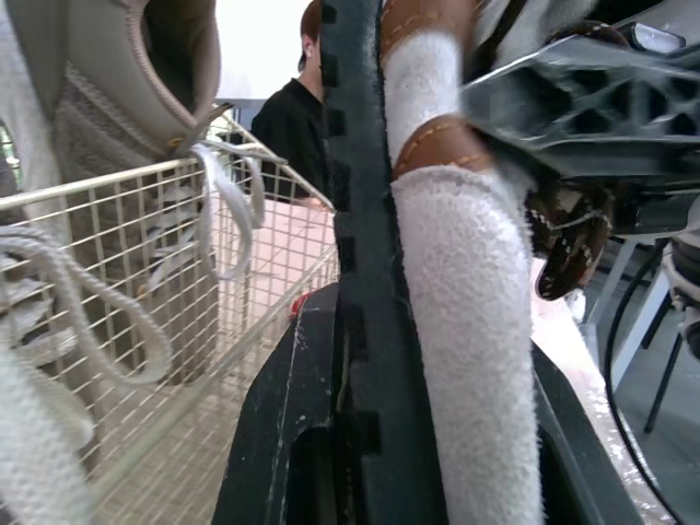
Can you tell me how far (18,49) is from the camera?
0.146 metres

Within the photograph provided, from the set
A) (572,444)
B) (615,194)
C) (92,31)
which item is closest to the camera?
(572,444)

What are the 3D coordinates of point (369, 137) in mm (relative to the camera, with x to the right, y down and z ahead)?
(2, -20, 69)

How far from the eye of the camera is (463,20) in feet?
0.226

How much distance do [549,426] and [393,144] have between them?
1.84 inches

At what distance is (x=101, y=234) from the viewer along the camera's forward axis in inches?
6.60

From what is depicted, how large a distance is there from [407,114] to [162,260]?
0.164m

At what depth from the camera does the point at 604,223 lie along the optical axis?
0.287 ft

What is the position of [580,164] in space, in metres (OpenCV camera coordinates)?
(0.037, -0.015, 0.070)

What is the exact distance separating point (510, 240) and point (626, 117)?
0.117 ft

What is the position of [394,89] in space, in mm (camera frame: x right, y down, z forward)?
(6, -27, 69)

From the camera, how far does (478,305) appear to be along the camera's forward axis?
56 mm

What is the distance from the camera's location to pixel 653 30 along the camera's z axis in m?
0.091

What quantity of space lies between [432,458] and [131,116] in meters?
0.166

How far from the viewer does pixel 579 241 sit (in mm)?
89

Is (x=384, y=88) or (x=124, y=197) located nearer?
(x=384, y=88)

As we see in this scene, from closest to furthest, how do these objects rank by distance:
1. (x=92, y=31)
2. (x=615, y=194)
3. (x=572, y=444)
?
(x=572, y=444) → (x=615, y=194) → (x=92, y=31)

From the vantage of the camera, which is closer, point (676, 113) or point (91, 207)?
point (676, 113)

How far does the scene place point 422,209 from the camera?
60 mm

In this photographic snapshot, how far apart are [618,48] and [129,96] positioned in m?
0.159

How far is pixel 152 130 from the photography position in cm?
17.3

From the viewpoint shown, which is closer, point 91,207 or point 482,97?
point 482,97

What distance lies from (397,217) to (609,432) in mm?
348
